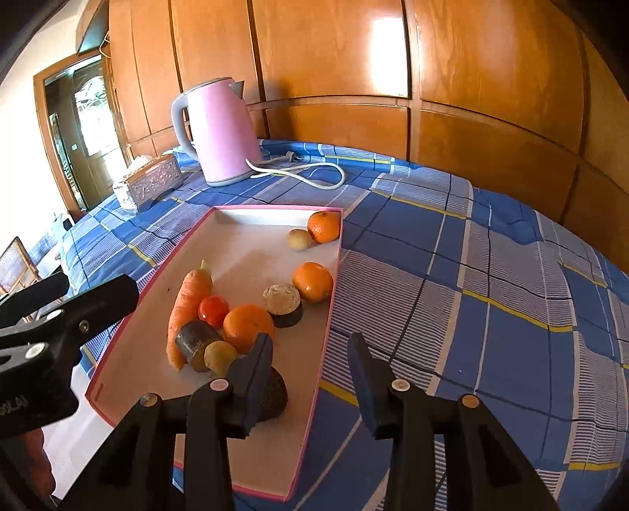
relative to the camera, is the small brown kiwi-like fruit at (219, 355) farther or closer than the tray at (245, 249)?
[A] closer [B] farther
[A] closer
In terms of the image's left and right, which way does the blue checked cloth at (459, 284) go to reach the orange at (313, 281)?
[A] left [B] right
[A] left
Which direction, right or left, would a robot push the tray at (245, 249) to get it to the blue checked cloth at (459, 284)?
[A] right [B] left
[A] right
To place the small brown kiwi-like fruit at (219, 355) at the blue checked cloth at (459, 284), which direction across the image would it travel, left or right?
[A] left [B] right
[B] right
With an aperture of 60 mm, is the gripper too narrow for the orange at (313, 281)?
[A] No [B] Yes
[A] No
